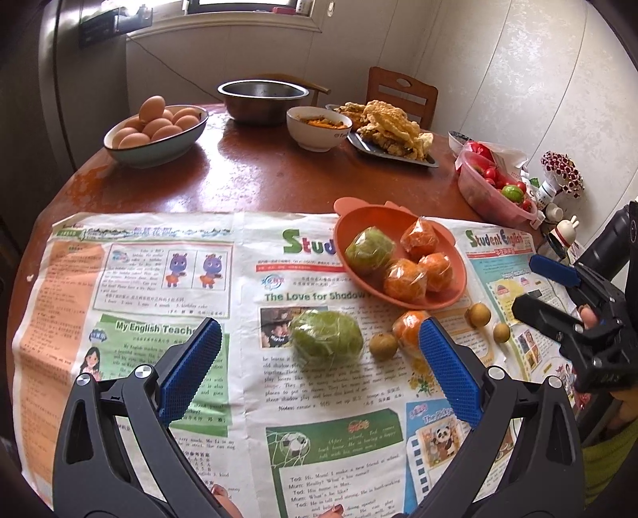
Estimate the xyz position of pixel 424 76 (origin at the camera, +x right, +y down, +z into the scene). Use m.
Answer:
(0.602, -1.023, 1.037)

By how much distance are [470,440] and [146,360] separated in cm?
20.6

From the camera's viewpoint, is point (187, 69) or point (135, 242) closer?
point (135, 242)

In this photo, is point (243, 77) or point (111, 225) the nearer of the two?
point (111, 225)

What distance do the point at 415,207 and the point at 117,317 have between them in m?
0.401

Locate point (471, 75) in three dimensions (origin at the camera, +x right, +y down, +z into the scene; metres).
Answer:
(0.730, -0.860, 0.764)

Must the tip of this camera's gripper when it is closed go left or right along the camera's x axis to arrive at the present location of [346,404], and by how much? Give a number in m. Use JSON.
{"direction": "right", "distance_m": 0.021}

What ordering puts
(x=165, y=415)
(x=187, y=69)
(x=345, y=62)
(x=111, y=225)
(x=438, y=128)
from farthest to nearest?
1. (x=438, y=128)
2. (x=345, y=62)
3. (x=187, y=69)
4. (x=111, y=225)
5. (x=165, y=415)

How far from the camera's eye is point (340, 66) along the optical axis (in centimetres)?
98.7

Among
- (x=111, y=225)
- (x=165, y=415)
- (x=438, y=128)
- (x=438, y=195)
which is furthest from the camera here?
(x=438, y=128)

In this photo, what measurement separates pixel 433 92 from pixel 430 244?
122.2 cm

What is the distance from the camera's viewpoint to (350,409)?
0.522ft

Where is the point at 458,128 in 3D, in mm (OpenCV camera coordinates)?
(689, -628, 953)

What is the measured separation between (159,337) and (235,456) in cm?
10.8

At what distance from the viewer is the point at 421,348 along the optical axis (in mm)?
109

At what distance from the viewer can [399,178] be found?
0.405 metres

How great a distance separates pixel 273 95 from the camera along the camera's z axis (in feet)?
1.589

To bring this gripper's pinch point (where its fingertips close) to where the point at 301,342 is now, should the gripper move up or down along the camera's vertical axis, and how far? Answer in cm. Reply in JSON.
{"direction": "down", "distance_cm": 2.3}

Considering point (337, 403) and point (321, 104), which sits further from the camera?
point (321, 104)

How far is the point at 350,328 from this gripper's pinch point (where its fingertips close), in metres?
0.046

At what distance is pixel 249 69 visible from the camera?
87.3 centimetres

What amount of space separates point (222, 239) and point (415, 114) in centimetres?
124.4

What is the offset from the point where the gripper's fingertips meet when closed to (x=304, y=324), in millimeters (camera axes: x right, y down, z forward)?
(-9, 12, 31)

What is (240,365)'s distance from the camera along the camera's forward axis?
0.539 ft

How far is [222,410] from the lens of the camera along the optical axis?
0.456 ft

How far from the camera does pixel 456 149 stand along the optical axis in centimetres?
55.2

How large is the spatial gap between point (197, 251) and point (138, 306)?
79 millimetres
